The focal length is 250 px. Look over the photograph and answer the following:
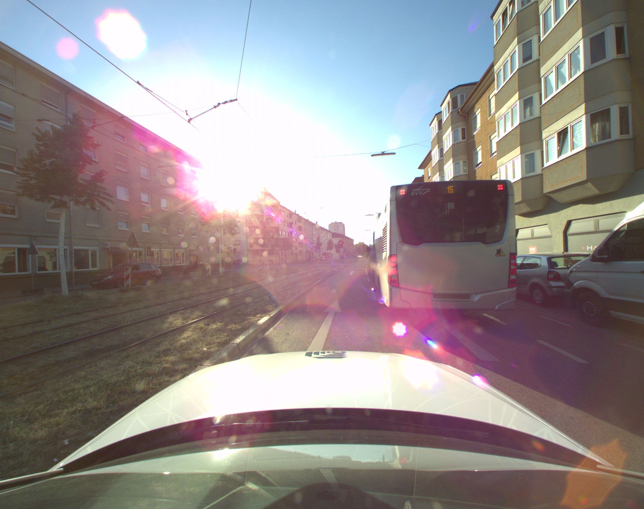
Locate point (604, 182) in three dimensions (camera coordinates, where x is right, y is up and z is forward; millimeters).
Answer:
(10207, 2573, 9043)

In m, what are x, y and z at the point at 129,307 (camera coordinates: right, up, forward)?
(-6.37, -1.74, 8.29)

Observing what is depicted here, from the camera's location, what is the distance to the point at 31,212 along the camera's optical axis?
16.6 meters

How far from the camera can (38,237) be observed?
17.0 m

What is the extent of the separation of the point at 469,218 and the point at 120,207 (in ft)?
91.4

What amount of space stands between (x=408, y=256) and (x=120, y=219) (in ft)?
88.3

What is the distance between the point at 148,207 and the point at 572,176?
105 ft

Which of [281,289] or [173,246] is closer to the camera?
[281,289]

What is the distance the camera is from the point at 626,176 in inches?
346

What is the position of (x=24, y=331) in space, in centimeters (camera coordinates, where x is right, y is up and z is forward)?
(-684, -174, 576)

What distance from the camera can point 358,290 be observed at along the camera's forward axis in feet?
37.0

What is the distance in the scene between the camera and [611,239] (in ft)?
15.5

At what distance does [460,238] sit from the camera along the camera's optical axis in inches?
201

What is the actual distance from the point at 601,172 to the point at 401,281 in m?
9.76

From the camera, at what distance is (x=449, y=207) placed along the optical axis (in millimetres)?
5133

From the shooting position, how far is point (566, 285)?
5.76 metres

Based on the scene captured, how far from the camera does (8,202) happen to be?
51.2 ft

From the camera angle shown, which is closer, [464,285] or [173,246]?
[464,285]

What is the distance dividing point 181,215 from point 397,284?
32.0 metres

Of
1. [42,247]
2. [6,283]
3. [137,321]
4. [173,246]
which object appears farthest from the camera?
[173,246]

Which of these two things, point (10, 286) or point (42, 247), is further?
point (42, 247)

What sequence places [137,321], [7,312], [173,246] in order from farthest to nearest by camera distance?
1. [173,246]
2. [7,312]
3. [137,321]

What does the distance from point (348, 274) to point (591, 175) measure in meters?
14.5
